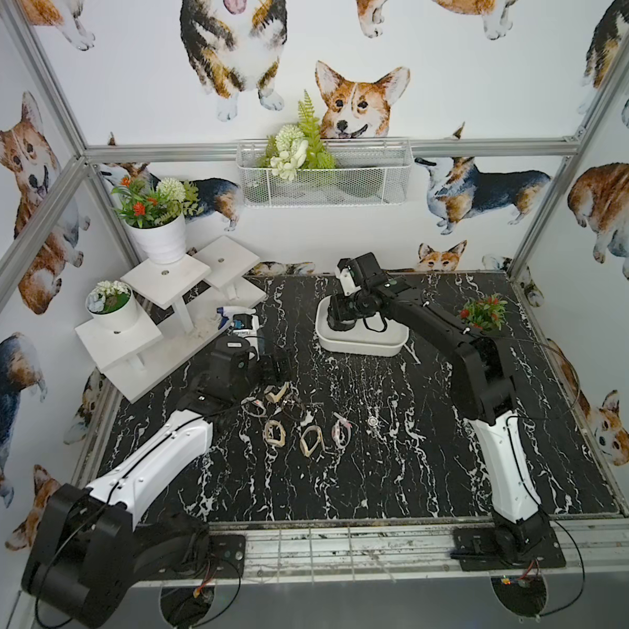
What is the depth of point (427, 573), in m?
0.740
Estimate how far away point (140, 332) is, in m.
0.912
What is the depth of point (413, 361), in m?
1.045
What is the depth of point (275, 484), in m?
0.845
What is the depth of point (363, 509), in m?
0.812
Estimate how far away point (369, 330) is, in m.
0.887
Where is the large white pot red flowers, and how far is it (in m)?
(154, 216), 0.861 m
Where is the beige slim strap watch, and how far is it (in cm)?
(308, 451), 85.9 cm
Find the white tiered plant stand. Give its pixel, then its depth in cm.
(186, 296), 119.2 cm
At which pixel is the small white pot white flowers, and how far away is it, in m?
(112, 304), 0.859 m
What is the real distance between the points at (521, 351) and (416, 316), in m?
0.542
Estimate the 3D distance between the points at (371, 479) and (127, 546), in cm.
54.6
